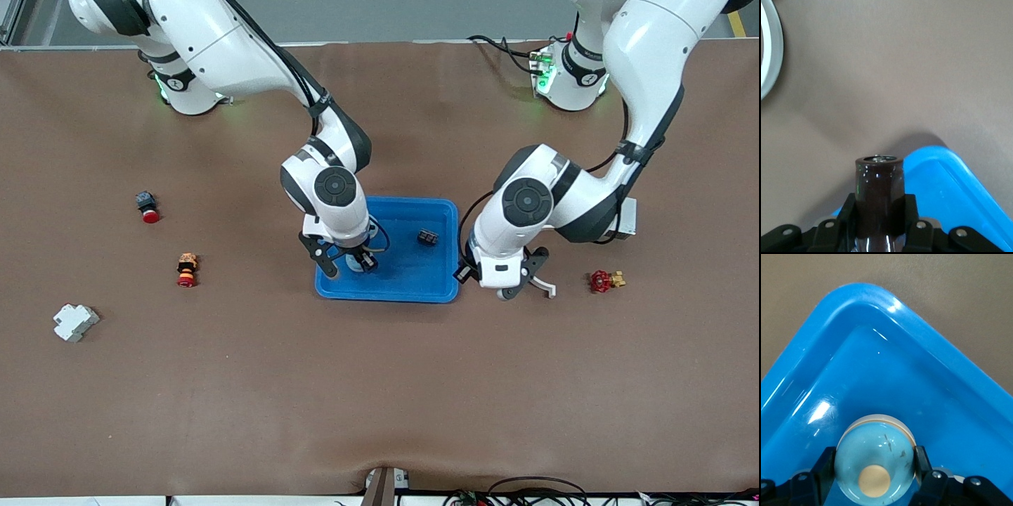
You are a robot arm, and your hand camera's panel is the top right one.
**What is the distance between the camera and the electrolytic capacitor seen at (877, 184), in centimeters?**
12.9 centimeters.

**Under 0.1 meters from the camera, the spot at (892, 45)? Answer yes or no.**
No.

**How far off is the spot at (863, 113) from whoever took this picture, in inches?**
10.3 inches.

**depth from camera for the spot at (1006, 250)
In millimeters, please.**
290 millimeters.

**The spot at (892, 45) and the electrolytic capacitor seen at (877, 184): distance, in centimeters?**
16.4 centimeters.

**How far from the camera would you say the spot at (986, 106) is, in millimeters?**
252 millimeters.

